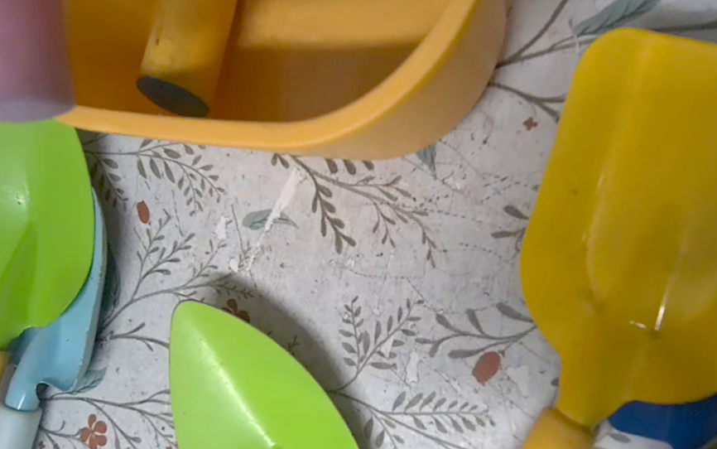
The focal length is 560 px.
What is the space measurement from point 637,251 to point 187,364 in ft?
0.533

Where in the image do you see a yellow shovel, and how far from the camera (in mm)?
(685, 214), 149 mm

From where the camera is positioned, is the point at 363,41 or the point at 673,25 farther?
the point at 363,41

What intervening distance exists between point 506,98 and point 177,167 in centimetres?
14.0

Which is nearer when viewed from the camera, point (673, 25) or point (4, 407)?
point (673, 25)

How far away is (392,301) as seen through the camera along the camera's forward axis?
19.9 centimetres

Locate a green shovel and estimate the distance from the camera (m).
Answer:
(267, 446), 0.206 m

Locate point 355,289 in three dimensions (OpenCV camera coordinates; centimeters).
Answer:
(-0.1, 2.3, 20.5)

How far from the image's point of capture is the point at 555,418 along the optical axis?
0.510ft

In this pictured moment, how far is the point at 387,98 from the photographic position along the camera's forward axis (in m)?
0.134

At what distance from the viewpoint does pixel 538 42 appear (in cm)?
18.9

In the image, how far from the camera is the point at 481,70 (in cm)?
16.9

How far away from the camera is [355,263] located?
20.7 centimetres

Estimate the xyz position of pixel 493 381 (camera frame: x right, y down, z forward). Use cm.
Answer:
(4.5, 4.9, 18.0)

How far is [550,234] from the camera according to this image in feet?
0.558

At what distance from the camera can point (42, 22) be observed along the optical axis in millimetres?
122

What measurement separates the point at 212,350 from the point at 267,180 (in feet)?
0.215

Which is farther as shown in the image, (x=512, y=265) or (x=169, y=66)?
(x=169, y=66)

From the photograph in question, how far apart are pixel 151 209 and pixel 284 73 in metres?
0.082
